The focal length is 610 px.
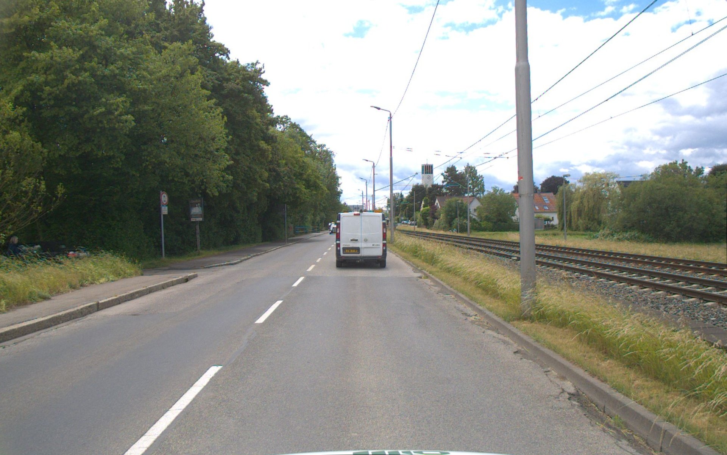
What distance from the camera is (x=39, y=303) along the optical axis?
13.0 metres

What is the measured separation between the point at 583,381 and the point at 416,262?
1721 cm

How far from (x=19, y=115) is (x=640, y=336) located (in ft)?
69.5

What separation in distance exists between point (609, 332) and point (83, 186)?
23.8m

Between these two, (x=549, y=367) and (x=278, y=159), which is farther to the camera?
(x=278, y=159)

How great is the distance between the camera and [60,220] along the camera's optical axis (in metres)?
28.1

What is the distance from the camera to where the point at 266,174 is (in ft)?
130

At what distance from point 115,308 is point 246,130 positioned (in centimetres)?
2469

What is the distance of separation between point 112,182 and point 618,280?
23120 mm

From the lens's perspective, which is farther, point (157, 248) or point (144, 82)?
point (157, 248)

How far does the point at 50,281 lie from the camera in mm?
14455

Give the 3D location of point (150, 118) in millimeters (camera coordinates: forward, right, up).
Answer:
(26688, -9566, 4378)

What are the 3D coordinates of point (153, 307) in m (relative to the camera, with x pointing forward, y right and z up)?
(12.85, -4.55, -1.67)

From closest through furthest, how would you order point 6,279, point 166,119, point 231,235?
point 6,279
point 166,119
point 231,235

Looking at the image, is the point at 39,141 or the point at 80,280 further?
the point at 39,141

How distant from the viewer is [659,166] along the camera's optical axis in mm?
69627

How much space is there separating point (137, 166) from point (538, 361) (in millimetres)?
23878

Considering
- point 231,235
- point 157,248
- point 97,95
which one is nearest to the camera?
point 97,95

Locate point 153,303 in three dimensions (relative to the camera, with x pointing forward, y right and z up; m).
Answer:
(13.57, -4.80, -1.67)

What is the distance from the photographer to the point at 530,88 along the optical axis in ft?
30.6

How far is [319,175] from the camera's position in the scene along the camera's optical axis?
6153cm

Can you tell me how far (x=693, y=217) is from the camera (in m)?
64.7

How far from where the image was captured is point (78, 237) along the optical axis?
27273 millimetres
